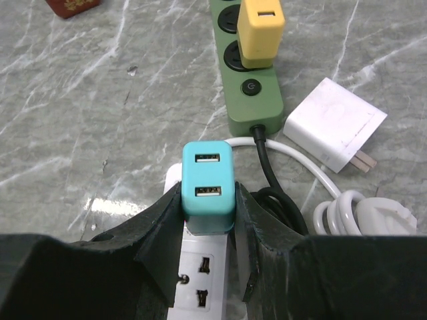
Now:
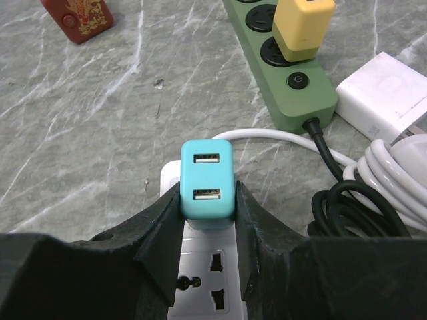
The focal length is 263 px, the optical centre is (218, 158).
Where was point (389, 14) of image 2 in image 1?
[362, 27]
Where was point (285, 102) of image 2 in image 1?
[234, 107]
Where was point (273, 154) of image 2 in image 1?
hidden
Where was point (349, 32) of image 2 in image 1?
[320, 41]
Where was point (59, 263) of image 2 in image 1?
on the gripper
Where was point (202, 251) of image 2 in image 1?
on the gripper
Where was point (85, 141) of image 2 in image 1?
[57, 117]
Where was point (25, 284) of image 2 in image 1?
on the gripper
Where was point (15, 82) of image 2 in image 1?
[1, 50]
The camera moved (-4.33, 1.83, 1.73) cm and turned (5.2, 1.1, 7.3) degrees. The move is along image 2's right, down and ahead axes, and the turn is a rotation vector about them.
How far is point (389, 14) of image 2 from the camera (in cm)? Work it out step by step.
Match in image 1: (362, 27)
Lens distortion: small
With the camera's turn undone = (362, 27) rotated by (-5.2, -1.1, -7.3) degrees = (334, 41)
Disparity in x = 334 - 389 = -55 px
Pixels from centre = 334 - 218 = 116 px
Depth = (focal length * move right - pixels from centre * move ahead) / disparity = (263 * (-4.33) - 116 * 1.73) / (-55) = (-1138.79 - 200.68) / (-55) = -1339.47 / (-55) = 24.4 cm
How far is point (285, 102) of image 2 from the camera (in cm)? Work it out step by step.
Match in image 1: (234, 107)
Lens distortion: small
With the camera's turn undone = (234, 107) rotated by (-5.2, -1.1, -7.3) degrees = (224, 130)
Disparity in x = 224 - 285 = -61 px
Pixels from centre = 224 - 218 = 6 px
Depth = (focal length * move right - pixels from centre * move ahead) / disparity = (263 * (-4.33) - 6 * 1.73) / (-61) = (-1138.79 - 10.38) / (-61) = -1149.17 / (-61) = 18.8 cm
